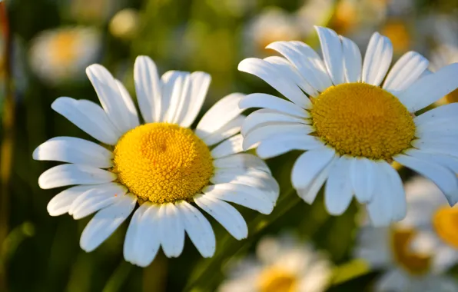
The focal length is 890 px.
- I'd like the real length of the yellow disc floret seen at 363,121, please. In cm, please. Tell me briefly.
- Looks like 2.0 cm.
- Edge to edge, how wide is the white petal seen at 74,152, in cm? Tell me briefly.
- 0.5 cm or so.
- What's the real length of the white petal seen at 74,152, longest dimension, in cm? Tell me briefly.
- Somewhere around 1.4 cm.
